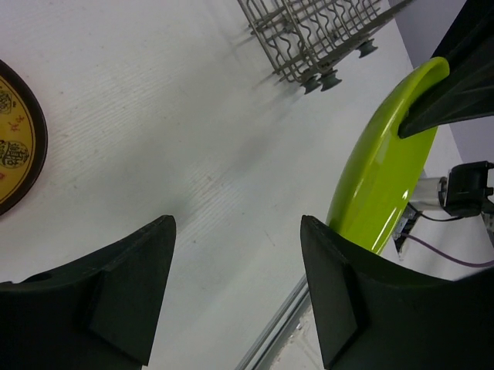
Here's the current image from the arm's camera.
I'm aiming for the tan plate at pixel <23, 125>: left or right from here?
left
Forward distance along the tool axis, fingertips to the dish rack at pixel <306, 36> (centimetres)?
~40.6 centimetres
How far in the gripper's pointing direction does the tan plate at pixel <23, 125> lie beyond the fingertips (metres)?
~0.112 metres
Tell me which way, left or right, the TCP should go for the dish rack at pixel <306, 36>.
right
